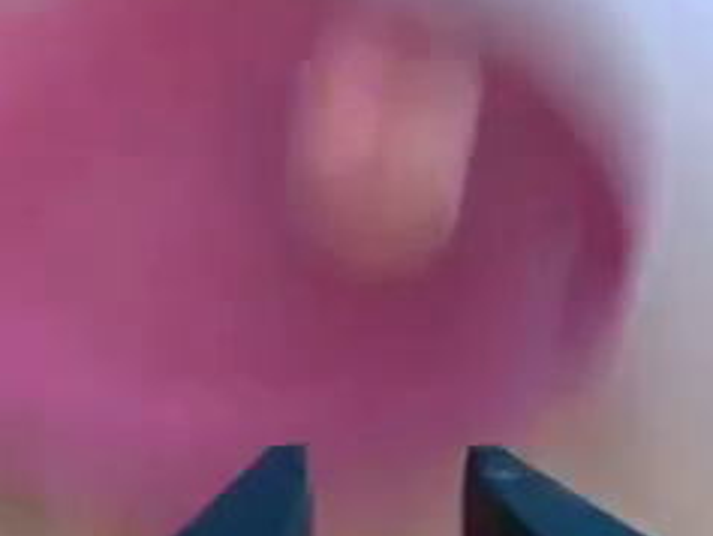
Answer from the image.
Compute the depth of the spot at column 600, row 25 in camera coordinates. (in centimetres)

Depth: 37.8 centimetres.

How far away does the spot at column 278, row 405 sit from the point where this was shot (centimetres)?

Approximately 23.1 centimetres.

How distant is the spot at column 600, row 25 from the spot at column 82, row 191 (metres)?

Estimated: 0.210 metres.

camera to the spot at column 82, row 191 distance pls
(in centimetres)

Roughly 27.5 centimetres.

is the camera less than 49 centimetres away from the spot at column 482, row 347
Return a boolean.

True

